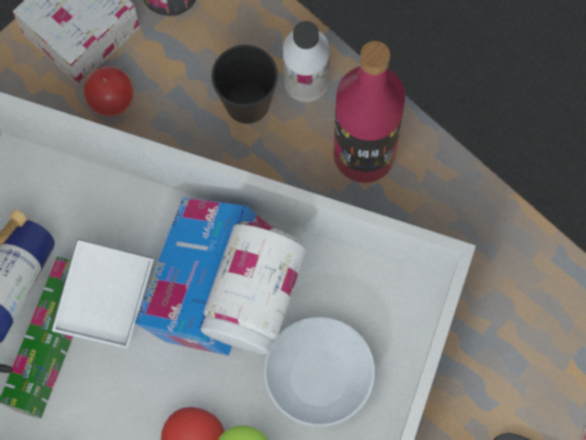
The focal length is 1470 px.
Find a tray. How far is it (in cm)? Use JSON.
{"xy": [102, 293], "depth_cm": 167.7}
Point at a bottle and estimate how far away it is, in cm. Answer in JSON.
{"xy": [368, 116], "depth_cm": 158.6}
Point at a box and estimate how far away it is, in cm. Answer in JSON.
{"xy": [77, 31], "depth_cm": 176.3}
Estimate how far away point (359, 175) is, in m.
1.754
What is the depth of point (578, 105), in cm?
264.1
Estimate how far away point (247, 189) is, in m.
1.673
